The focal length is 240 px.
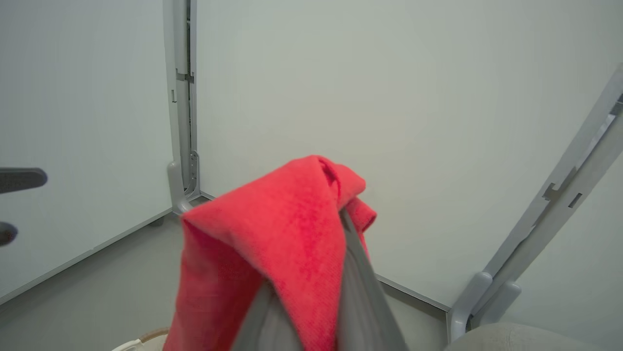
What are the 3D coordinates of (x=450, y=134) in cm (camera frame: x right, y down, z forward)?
(32.1, -13.4, 54.6)

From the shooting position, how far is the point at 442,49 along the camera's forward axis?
478 mm

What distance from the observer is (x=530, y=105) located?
463 millimetres

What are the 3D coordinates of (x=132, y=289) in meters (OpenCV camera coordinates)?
(-0.504, 0.273, 0.649)

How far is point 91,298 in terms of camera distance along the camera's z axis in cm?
59.9

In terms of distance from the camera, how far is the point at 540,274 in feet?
1.889

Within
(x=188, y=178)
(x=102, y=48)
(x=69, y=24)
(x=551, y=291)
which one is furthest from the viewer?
(x=188, y=178)

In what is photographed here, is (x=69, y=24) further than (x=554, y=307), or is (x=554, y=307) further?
(x=554, y=307)

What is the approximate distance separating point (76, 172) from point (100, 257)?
321 mm

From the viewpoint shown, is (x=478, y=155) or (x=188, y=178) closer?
(x=478, y=155)

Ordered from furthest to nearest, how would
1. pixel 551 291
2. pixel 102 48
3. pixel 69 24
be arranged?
pixel 551 291 > pixel 102 48 > pixel 69 24

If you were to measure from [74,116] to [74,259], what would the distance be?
373mm

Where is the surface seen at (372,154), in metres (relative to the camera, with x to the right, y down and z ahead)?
(0.160, -0.101, 0.636)

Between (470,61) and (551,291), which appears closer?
(470,61)

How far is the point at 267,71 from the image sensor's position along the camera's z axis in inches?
26.05

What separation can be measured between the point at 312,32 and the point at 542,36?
0.459 metres

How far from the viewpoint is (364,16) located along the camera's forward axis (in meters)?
0.505

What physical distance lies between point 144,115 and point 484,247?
969 millimetres

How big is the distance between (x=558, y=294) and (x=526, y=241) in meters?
0.178

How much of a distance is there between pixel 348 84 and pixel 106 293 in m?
0.846

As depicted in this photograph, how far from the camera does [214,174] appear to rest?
0.899m

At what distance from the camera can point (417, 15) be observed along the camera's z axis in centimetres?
46.8

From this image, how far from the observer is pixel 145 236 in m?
0.826
